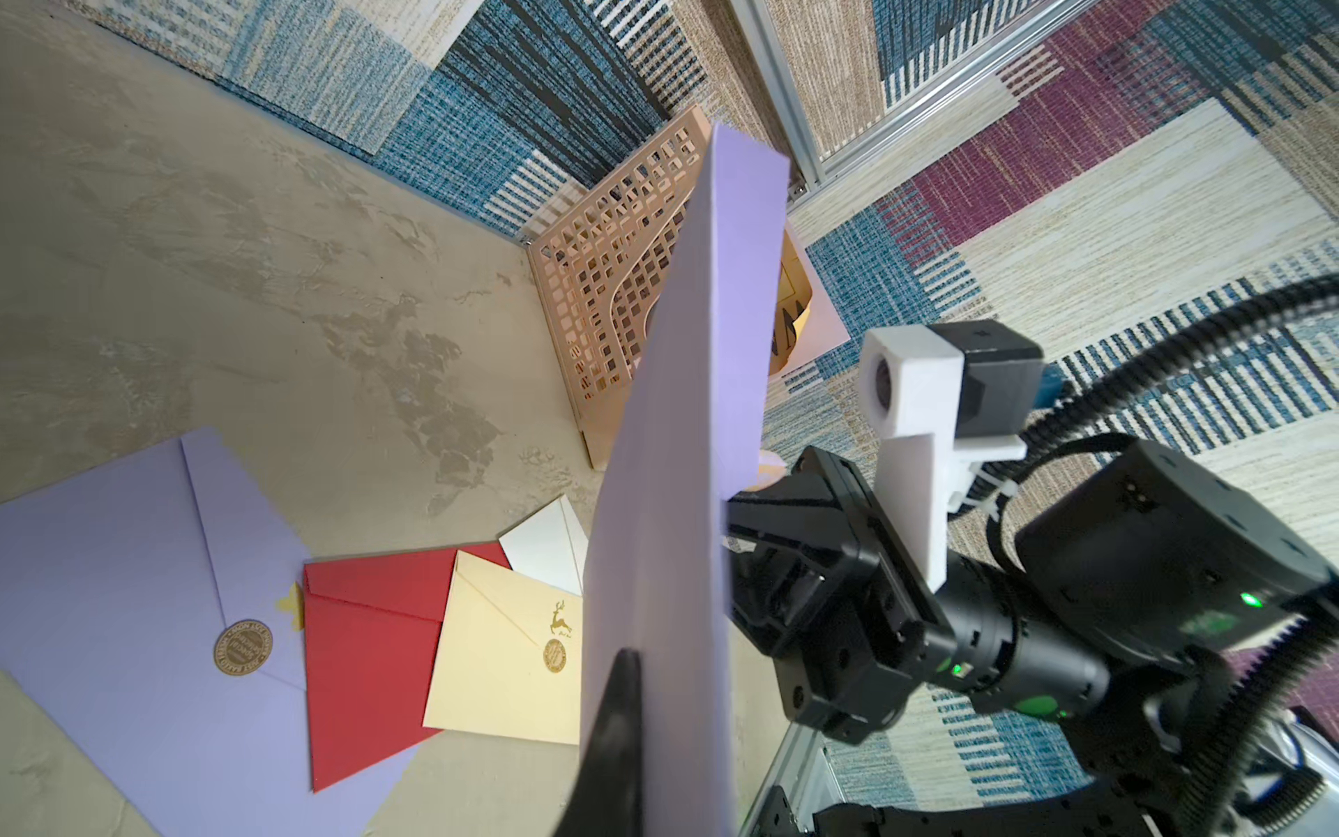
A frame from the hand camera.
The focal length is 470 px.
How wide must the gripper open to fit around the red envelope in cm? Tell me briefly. Looks like 7.2 cm.
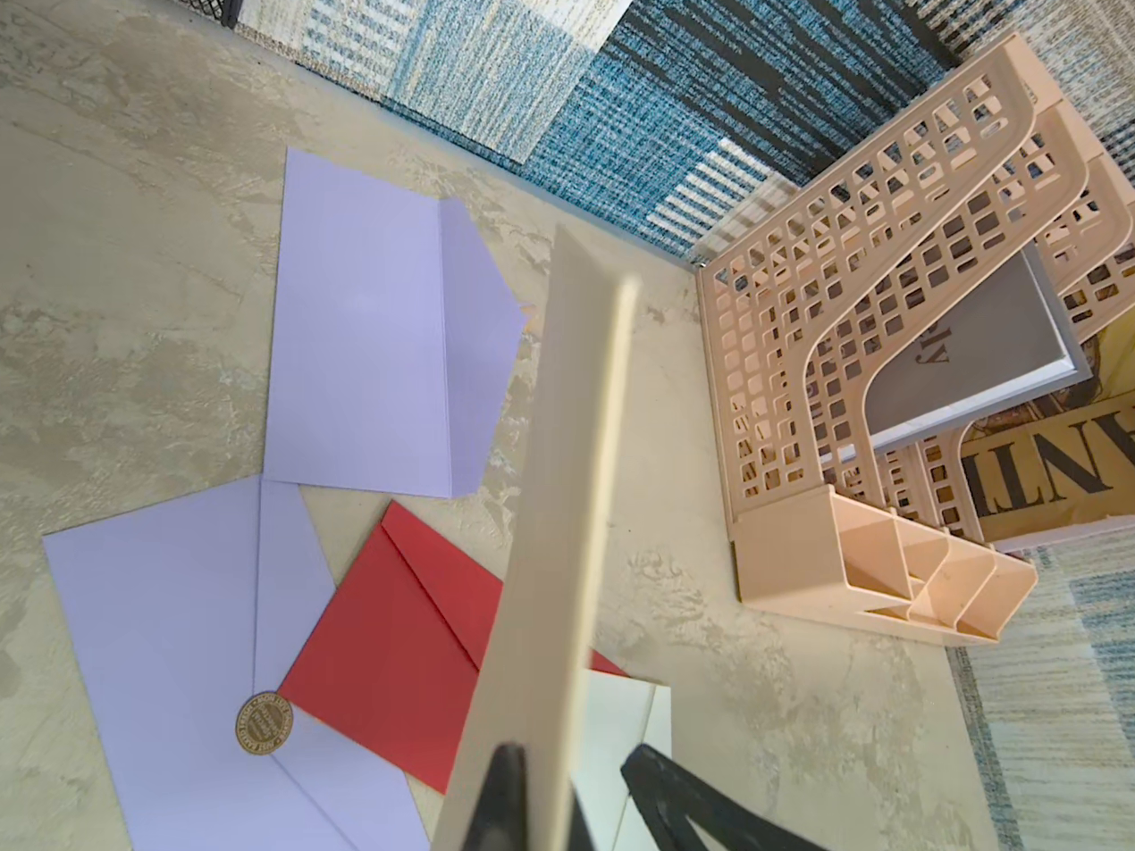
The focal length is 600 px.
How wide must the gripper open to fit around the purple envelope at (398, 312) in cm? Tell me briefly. Looks like 15.0 cm.
